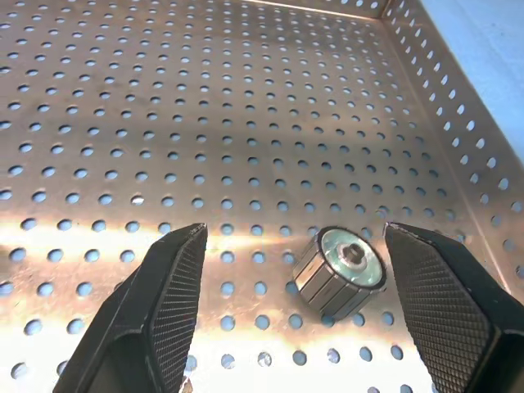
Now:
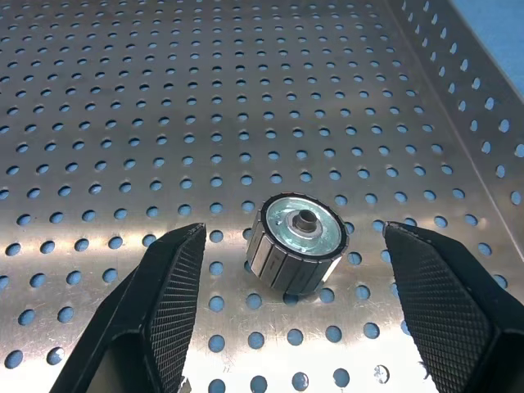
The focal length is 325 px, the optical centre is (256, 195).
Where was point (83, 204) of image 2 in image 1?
[92, 208]
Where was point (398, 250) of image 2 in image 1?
on the gripper
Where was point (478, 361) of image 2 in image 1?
on the gripper
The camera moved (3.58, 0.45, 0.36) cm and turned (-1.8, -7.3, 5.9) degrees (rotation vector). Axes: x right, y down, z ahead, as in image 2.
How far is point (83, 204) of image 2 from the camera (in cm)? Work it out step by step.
Same point in image 1: (92, 208)
Lens distortion: small
Corrected for the turn = (92, 208) rotated by (1.8, 7.3, -5.9) degrees = (143, 211)
Parallax in x = 143 - 83 = 60 px
Pixels from centre = 143 - 256 = -113 px
Depth = (focal length · move right - pixels from centre · move ahead) / parallax = (325 · 3.58 - (-113) · 0.36) / 60 = (1163.5 - (-40.68)) / 60 = 1204.18 / 60 = 20.1 cm
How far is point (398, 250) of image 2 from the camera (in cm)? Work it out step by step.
Same point in image 1: it moves with the camera, so can't triangulate
Estimated depth ≈ 9.8 cm
